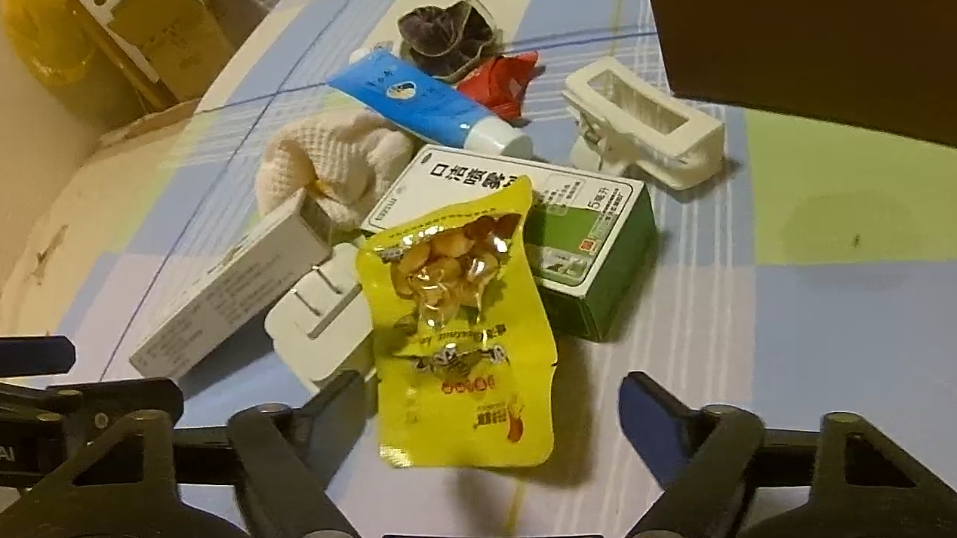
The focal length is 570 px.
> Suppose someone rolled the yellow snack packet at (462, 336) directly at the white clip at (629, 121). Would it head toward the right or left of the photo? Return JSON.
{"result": "right"}
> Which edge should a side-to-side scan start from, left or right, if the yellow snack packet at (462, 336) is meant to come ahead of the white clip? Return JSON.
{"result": "left"}
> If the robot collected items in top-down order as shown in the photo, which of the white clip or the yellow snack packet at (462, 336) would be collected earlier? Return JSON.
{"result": "the white clip"}
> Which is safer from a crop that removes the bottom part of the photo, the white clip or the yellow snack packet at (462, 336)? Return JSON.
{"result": "the white clip"}
